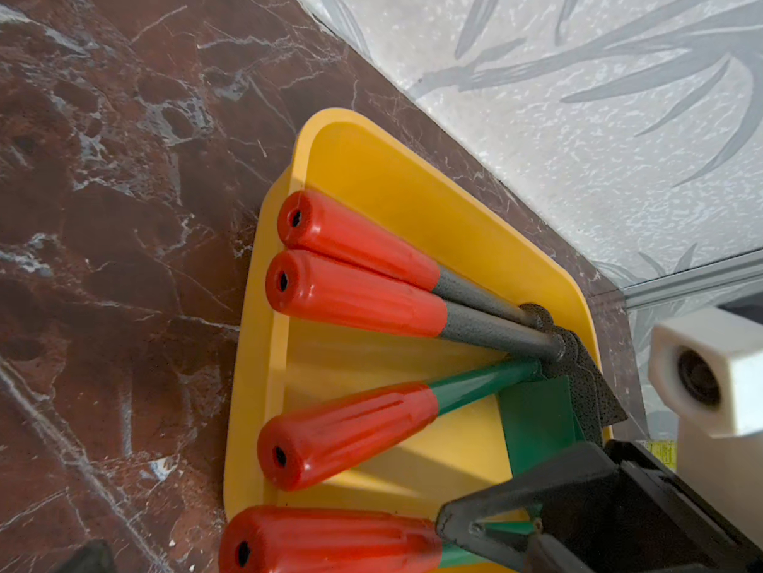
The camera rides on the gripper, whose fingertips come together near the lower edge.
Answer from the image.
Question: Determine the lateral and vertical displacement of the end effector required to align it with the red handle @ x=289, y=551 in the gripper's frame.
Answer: Left by 0.9 centimetres, then down by 2.8 centimetres

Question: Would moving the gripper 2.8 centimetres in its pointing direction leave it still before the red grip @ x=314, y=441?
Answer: Yes

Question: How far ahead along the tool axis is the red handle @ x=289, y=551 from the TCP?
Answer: 2.2 centimetres

